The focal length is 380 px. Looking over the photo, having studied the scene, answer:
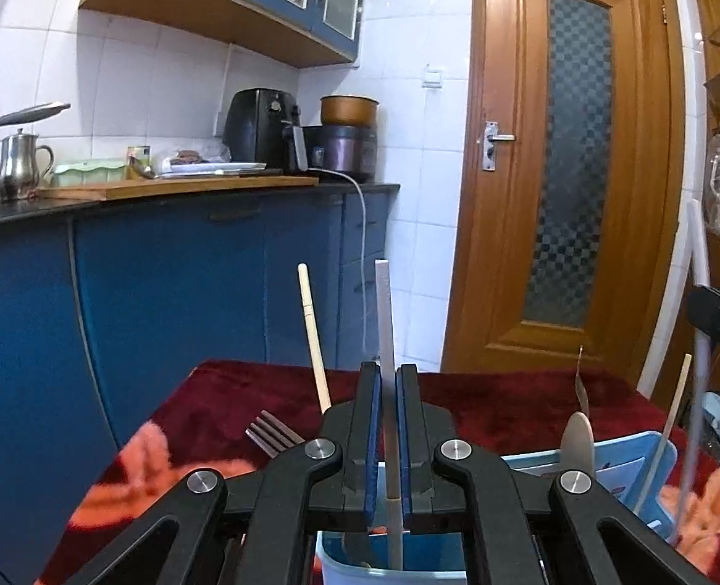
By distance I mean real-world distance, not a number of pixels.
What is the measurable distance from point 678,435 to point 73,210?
832 mm

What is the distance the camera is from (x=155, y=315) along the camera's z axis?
2.036 ft

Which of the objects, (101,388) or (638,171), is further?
(638,171)

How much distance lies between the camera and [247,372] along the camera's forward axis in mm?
429

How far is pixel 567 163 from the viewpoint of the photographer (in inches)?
45.29

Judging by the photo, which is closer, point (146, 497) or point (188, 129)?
point (146, 497)

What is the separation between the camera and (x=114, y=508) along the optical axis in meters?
0.21

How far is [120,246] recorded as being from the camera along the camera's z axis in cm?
52.6

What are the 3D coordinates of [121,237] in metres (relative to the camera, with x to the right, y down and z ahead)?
(-0.387, -0.083, 0.526)

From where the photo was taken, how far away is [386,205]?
150.3cm

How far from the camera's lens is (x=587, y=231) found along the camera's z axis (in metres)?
1.19

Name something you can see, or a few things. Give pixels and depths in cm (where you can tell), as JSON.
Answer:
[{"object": "dark red flowered cloth", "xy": [493, 402], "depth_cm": 39.5}, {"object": "metal spoon", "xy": [578, 442], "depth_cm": 14.8}, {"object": "wooden door", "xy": [573, 161], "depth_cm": 114.1}, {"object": "upright white chopstick", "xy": [383, 310]}, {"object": "fork", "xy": [271, 436]}, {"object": "wooden chopstick", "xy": [314, 340]}]

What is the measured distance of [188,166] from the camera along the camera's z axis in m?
0.84

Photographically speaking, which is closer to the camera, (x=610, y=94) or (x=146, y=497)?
(x=146, y=497)

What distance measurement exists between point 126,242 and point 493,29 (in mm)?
1337

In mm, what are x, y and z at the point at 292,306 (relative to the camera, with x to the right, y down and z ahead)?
(-185, 39, 1034)

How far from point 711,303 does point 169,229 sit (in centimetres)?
71.2

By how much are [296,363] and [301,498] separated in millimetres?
1065
